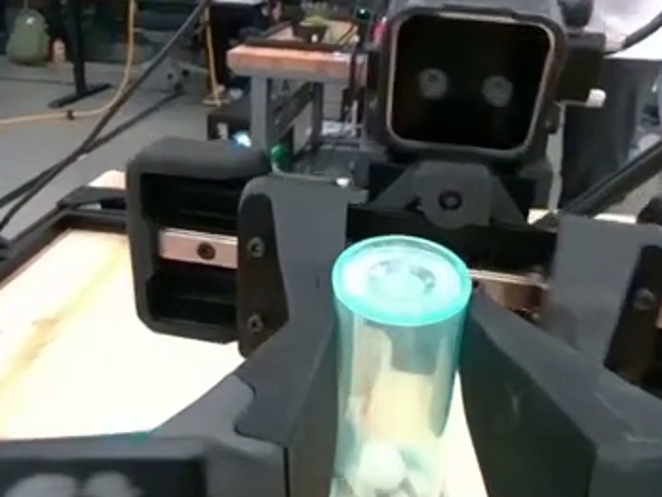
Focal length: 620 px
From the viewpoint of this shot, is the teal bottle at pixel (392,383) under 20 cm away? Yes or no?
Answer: yes
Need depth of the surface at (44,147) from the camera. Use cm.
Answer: 331.1 cm
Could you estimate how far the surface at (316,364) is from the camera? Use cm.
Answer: 7.9 cm
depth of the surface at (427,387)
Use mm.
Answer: 100 mm
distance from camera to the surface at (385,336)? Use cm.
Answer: 9.4 cm
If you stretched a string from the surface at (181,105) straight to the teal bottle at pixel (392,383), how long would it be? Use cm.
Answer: 404.0 cm
